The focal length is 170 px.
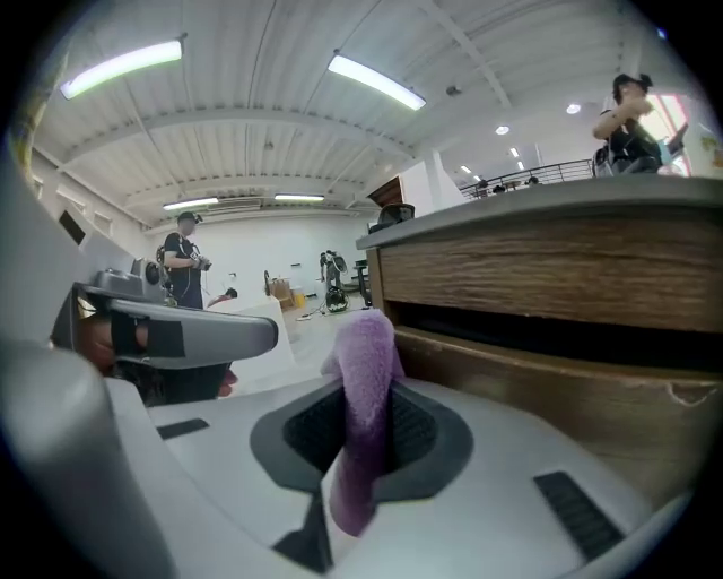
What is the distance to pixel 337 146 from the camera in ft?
8.044

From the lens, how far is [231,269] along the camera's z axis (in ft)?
11.939

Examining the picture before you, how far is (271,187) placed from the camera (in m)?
2.982

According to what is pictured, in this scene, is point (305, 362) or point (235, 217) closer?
point (305, 362)

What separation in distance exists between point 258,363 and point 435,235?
4.976 feet

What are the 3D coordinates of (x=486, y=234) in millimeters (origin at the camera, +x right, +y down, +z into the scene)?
(70, -31, 84)

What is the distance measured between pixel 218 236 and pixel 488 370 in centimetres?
514.7

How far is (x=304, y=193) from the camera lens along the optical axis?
3.544 meters

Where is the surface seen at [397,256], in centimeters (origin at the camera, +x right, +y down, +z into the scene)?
(2.8, -2.9, 14.6)

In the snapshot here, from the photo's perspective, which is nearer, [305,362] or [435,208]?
[305,362]

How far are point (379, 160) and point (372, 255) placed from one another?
3892mm

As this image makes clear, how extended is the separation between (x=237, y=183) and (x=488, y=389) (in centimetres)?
414.3

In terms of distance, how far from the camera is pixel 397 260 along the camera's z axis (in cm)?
14.7

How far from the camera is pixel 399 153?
8.435 ft

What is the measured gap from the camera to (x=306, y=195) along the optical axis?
11.606 feet

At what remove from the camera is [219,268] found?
11.390 feet

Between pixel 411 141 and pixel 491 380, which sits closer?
pixel 491 380
